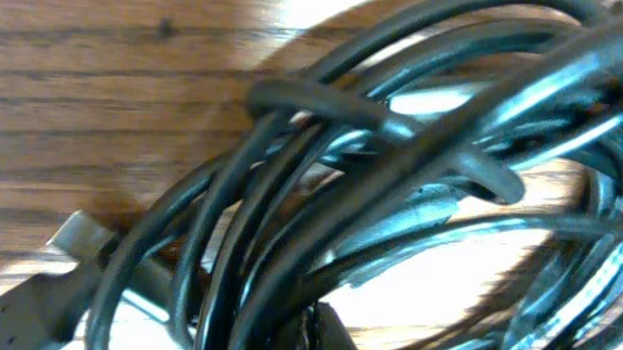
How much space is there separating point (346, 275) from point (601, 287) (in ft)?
0.250

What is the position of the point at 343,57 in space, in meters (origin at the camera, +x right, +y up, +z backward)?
(0.006, 0.021, -0.071)

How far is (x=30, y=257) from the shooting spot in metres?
0.082

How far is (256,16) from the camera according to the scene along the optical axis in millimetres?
69

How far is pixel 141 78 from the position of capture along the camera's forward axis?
0.070 meters

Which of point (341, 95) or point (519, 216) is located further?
point (519, 216)

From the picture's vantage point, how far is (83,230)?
80 mm

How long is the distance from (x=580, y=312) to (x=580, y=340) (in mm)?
11

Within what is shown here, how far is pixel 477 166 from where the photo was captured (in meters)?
0.071

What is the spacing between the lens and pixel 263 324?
0.081 m

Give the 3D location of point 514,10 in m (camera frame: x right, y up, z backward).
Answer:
(0.039, 0.032, -0.078)

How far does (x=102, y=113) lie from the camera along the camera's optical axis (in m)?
0.072

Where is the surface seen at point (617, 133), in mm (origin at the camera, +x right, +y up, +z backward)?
(64, 9, -84)

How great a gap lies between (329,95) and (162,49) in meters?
0.029

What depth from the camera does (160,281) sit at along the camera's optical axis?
0.082 metres

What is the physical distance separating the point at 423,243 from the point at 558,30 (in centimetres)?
5.0

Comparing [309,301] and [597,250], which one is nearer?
[309,301]

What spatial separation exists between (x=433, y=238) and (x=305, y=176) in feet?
0.109

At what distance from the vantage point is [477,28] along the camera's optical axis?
74mm

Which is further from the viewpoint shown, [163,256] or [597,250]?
[597,250]

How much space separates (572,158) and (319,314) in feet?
0.214
